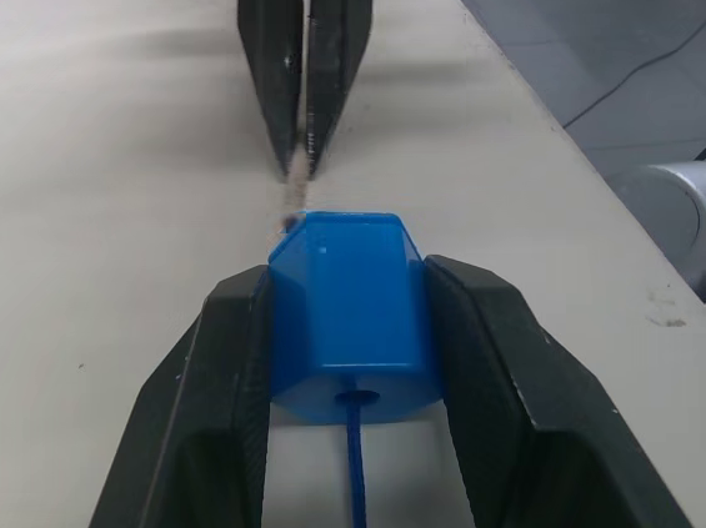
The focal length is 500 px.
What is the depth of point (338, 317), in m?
0.083
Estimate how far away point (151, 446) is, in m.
0.058
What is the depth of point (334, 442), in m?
0.092
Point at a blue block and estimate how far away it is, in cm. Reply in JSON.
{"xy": [351, 333], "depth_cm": 8.1}
